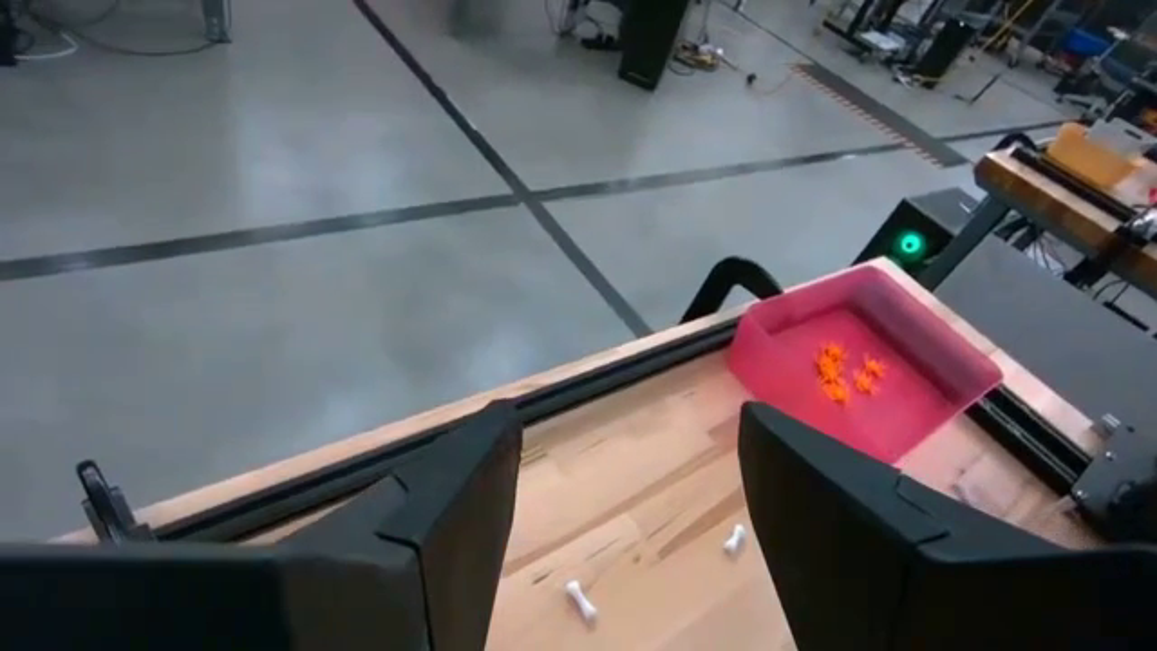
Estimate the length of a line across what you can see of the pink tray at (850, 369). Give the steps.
Physical span ≈ 21.8 cm
Edges: (783, 291), (930, 435)
Span in the image = √((930 - 783)² + (435 - 291)²) = 206 px
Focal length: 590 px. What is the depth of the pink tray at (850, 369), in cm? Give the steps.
Distance from the camera = focal length × physical span / span in the image = 590 × 21.8 / 206 = 62.4 cm
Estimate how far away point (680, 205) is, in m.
2.63
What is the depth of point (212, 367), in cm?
137.7
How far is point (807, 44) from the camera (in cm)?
526.0
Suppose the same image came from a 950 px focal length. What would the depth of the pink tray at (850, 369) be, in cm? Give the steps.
Distance from the camera = focal length × physical span / span in the image = 950 × 21.8 / 206 = 100.5 cm
